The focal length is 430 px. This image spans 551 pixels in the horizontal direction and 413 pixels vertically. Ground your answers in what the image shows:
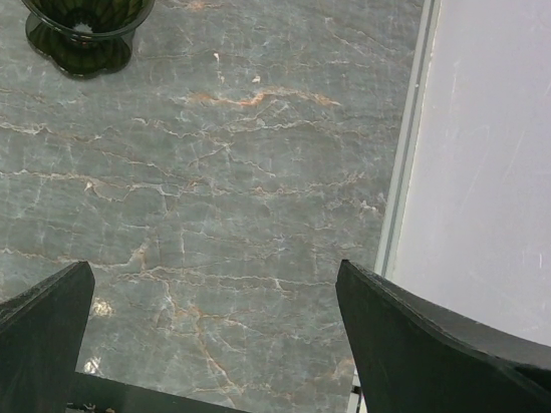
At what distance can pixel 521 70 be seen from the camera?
48.8 centimetres

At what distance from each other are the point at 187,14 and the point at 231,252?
0.801ft

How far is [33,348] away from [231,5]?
440mm

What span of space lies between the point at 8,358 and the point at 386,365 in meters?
0.087

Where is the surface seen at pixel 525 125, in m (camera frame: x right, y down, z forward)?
(0.241, -0.078, 0.457)

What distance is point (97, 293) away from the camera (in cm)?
35.0

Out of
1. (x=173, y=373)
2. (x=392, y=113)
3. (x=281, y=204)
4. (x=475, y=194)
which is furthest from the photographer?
(x=392, y=113)

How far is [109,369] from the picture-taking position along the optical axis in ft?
1.130

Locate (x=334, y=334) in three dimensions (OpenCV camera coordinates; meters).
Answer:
(0.059, 0.130, 0.447)

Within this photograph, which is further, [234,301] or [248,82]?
[248,82]

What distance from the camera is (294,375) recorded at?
1.375ft

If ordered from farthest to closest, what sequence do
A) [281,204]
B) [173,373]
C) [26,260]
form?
[281,204]
[173,373]
[26,260]

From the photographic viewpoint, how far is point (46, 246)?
0.338m

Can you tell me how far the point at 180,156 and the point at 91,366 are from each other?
20.2 cm

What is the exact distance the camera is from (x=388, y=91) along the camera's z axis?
1.756 ft

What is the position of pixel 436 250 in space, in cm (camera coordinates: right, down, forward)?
(17.4, 4.9, 49.8)

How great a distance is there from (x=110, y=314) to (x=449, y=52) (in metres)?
0.529

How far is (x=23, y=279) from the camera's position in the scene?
326 millimetres

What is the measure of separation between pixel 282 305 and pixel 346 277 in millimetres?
295

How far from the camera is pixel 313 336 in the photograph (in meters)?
0.435

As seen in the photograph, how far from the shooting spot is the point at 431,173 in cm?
54.0

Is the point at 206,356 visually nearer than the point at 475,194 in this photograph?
Yes

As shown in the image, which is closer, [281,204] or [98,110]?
[98,110]
